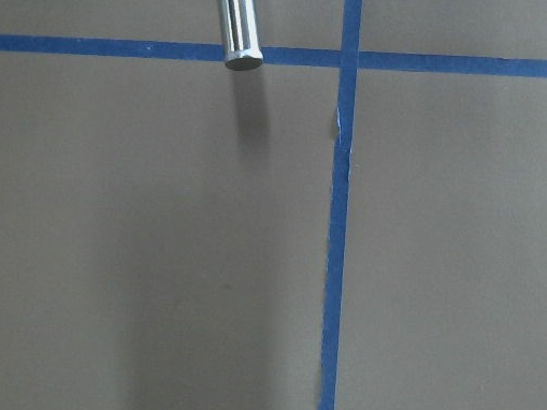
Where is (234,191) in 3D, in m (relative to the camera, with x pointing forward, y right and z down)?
(0.297, -0.023, -0.008)

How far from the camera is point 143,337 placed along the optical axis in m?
0.308

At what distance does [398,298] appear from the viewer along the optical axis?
0.291 metres

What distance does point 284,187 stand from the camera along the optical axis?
0.294m

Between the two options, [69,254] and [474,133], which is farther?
[69,254]

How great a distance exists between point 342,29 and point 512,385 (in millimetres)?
230

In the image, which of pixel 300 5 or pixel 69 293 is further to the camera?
pixel 69 293

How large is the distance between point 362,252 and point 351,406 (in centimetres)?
9.1

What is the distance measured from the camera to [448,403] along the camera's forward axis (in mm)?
291

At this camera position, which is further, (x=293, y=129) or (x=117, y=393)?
(x=117, y=393)

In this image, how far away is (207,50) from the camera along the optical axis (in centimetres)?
29.3

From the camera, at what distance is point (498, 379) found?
0.288 meters

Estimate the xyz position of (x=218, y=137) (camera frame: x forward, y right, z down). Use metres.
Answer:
(0.296, -0.033, -0.040)

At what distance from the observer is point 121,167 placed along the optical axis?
30.3 centimetres

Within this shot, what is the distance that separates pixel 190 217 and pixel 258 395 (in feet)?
0.374

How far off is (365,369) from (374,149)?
0.130 metres

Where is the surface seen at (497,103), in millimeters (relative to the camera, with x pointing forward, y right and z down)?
(279, 129, -59)

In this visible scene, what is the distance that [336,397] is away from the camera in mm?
298

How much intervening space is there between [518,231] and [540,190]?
0.087 feet

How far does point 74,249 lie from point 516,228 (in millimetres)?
263

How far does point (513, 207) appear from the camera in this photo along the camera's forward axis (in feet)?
0.923
